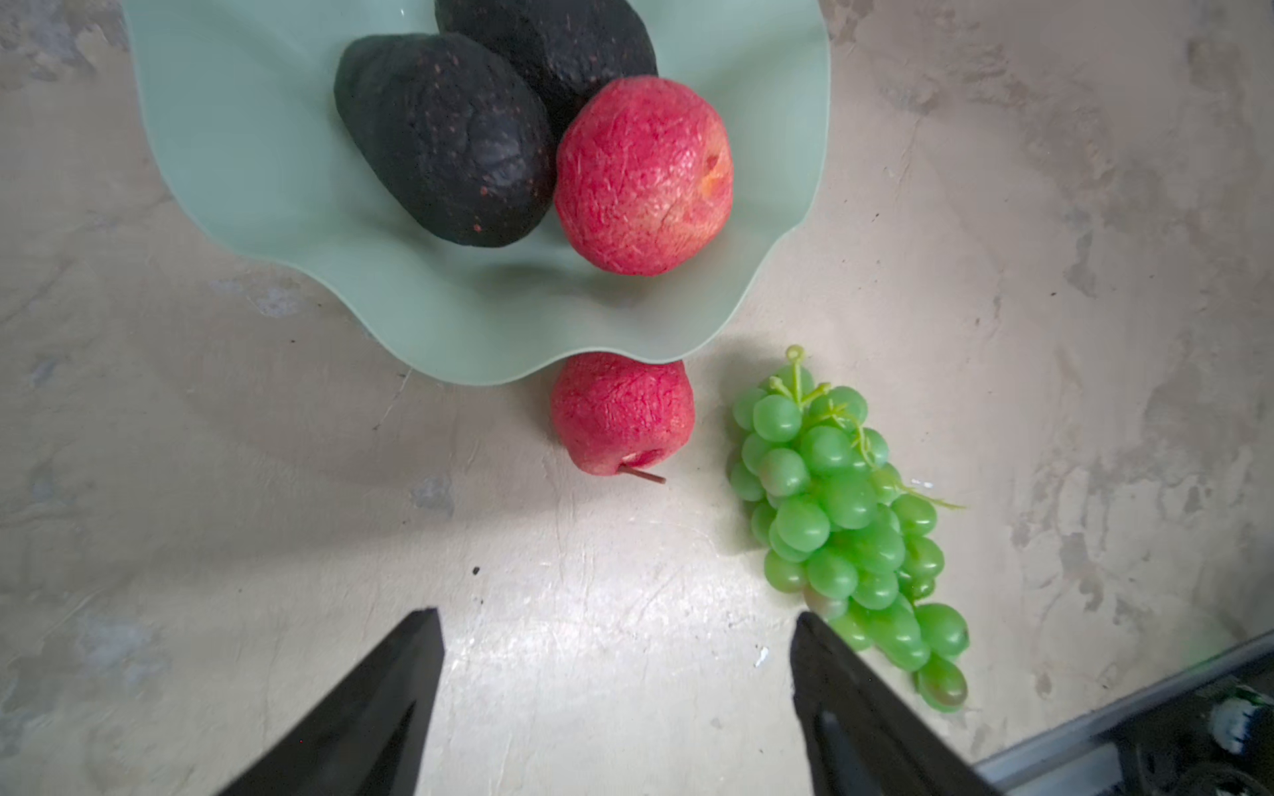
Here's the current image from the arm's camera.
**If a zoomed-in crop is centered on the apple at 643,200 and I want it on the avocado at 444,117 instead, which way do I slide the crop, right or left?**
left

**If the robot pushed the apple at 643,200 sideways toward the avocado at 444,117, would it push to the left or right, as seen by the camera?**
left

